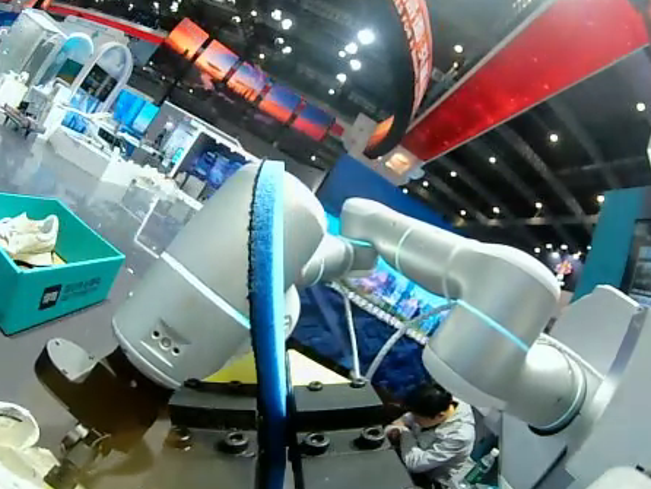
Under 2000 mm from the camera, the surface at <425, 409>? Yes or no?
Yes.
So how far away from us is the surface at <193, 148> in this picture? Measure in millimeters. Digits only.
6127
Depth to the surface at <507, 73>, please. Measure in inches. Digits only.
134.6
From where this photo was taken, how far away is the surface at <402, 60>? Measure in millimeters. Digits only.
4194
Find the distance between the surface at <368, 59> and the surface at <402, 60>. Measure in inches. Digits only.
36.9
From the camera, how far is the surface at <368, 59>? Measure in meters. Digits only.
4.887
